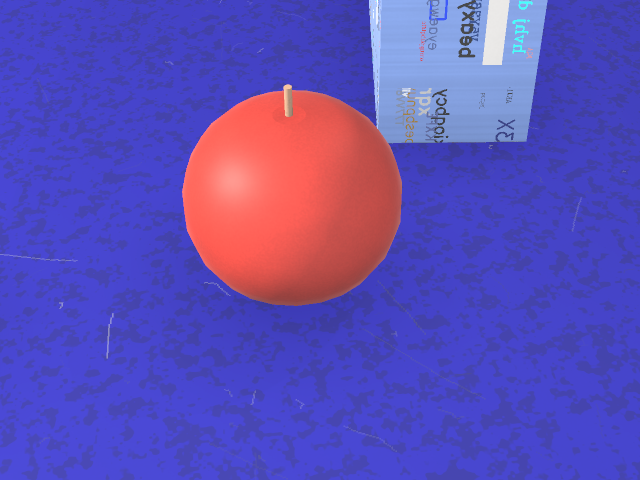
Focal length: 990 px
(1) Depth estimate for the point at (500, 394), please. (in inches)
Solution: about 12.2 inches
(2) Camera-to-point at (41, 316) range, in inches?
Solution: about 13.3 inches
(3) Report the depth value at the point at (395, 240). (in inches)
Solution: about 14.3 inches
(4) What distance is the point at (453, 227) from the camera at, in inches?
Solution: about 14.5 inches
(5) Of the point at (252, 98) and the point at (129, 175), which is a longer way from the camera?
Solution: the point at (129, 175)
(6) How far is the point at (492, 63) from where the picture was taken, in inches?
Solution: about 15.0 inches
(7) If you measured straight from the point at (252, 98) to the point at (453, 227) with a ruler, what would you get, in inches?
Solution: about 3.7 inches
